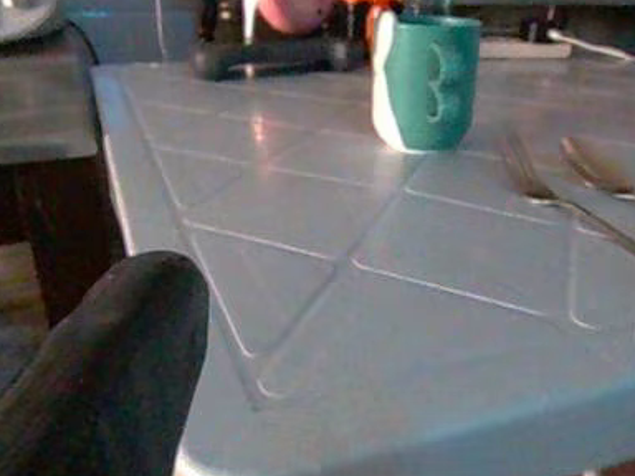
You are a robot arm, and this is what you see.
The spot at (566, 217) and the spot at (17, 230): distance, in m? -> 0.439 meters
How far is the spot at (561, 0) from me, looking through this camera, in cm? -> 100.3 centimeters
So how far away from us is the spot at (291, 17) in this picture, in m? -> 0.823 meters
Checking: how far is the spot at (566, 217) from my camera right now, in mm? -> 388 millimeters
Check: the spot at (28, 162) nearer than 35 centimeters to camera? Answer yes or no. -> No
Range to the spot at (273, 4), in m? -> 0.808 meters
